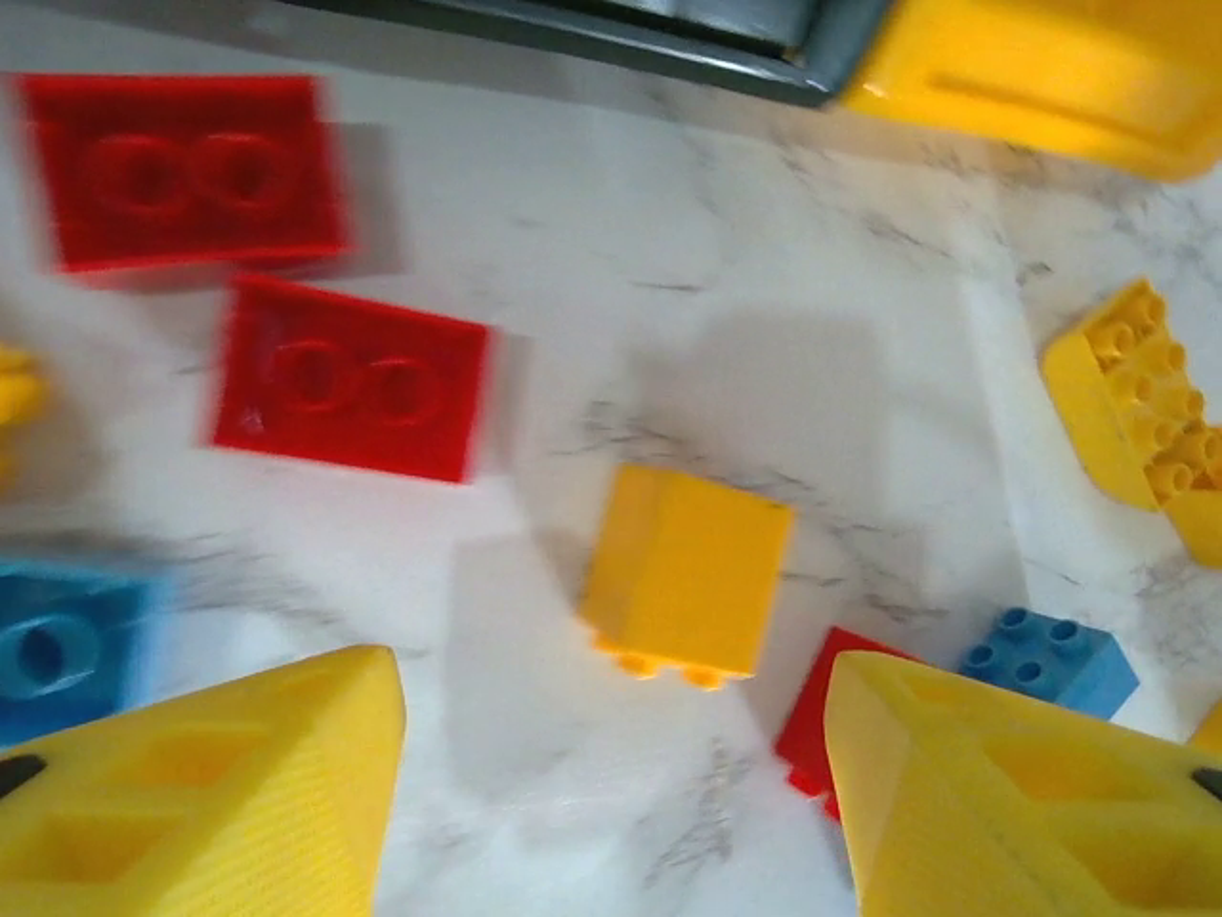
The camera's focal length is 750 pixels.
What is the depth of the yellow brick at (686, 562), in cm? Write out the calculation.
Actual size ≈ 4.0 cm
Edges: (659, 669), (707, 481)
Size in pixels = √((707 - 659)² + (669 - 481)²) = 194 px
Distance = focal length × actual size / size in pixels = 750 × 4.0 / 194 = 15.5 cm
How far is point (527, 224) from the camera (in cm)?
17.1
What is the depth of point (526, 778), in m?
0.177
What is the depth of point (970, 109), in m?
0.173
